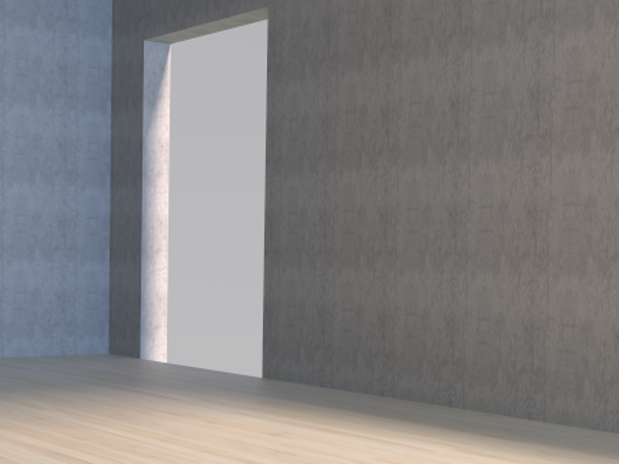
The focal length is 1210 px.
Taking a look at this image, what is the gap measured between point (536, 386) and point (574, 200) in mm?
806

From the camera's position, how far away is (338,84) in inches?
247

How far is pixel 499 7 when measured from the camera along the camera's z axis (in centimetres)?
534

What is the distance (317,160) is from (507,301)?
1586 mm

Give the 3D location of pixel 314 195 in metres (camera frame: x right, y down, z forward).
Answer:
(0.03, -0.19, 6.42)

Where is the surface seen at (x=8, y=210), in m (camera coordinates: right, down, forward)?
(-1.91, -0.13, 7.93)

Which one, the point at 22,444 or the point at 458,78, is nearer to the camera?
the point at 22,444

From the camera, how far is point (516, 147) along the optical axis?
5.22m

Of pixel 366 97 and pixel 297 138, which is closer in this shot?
pixel 366 97

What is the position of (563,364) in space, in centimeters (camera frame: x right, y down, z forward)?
(105, 55, 495)

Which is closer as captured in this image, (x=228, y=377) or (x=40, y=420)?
(x=40, y=420)

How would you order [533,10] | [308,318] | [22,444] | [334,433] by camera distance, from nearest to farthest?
1. [22,444]
2. [334,433]
3. [533,10]
4. [308,318]

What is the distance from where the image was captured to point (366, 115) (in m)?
6.08

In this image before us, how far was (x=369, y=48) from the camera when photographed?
19.9 feet

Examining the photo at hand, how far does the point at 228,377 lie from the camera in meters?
6.79

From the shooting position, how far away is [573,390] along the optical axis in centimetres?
490

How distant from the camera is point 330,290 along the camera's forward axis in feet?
20.6

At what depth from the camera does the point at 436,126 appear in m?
5.65

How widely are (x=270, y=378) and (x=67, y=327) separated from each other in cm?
200

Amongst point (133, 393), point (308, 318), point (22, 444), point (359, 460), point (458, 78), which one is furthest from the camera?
point (308, 318)

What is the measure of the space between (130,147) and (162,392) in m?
2.55

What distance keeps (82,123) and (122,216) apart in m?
0.67

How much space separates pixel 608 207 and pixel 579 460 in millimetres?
1184
